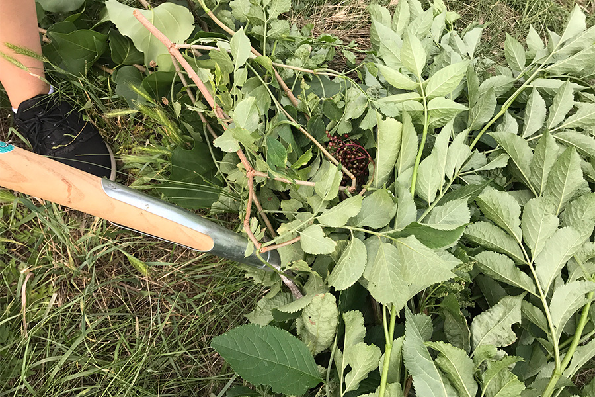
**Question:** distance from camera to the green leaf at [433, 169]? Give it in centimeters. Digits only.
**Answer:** 62.3

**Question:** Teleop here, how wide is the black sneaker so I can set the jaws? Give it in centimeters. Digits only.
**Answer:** 9.5

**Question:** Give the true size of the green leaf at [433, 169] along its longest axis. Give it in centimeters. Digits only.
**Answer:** 9.1

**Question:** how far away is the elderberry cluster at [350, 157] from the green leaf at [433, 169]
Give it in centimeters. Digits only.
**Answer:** 12.9

